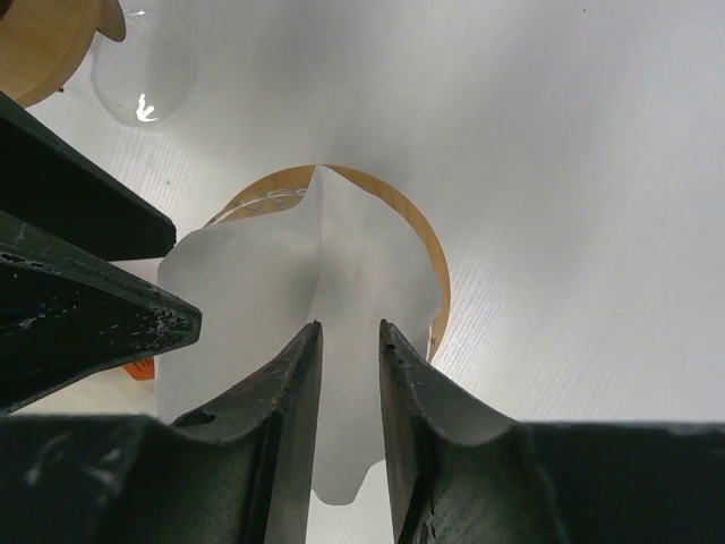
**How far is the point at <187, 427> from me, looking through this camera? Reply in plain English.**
Looks like 6.9cm.

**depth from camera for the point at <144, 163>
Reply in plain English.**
About 34.2cm.

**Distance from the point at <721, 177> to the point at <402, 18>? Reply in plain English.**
It comes to 25.7cm.

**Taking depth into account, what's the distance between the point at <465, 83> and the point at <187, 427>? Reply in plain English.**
It comes to 31.5cm.

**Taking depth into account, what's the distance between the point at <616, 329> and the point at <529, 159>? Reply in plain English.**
approx 14.9cm

